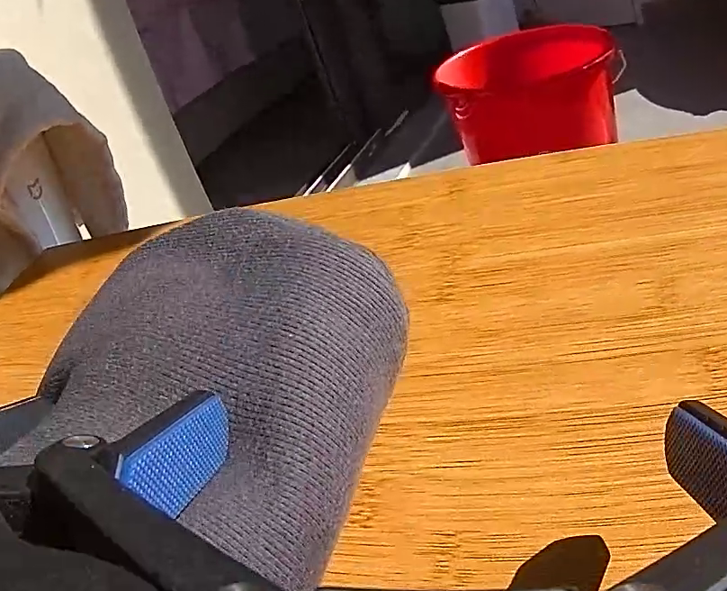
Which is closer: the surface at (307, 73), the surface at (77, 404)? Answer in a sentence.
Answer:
Comparing the surface at (307, 73) and the surface at (77, 404), the smaller distance from the camera belongs to the surface at (77, 404).
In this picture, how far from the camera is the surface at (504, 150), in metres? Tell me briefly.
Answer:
The depth of the surface at (504, 150) is 1.16m.
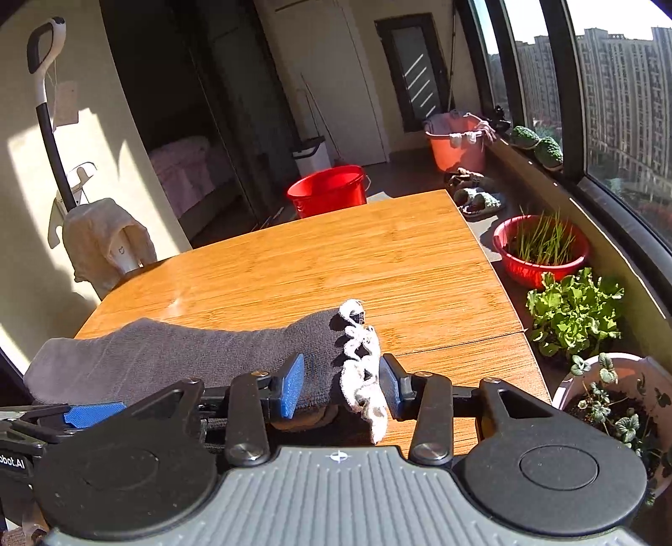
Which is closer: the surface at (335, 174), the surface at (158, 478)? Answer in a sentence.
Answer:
Comparing the surface at (335, 174) and the surface at (158, 478), the smaller distance from the camera belongs to the surface at (158, 478).
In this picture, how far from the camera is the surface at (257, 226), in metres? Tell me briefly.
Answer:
The depth of the surface at (257, 226) is 1.85m.
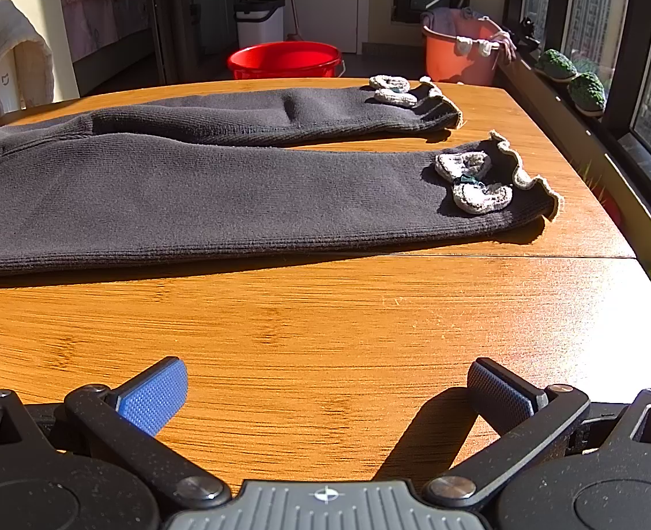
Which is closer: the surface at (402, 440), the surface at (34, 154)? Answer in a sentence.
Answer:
Comparing the surface at (402, 440) and the surface at (34, 154), the smaller distance from the camera belongs to the surface at (402, 440).
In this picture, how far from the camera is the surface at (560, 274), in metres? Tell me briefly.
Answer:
The depth of the surface at (560, 274) is 0.20m.
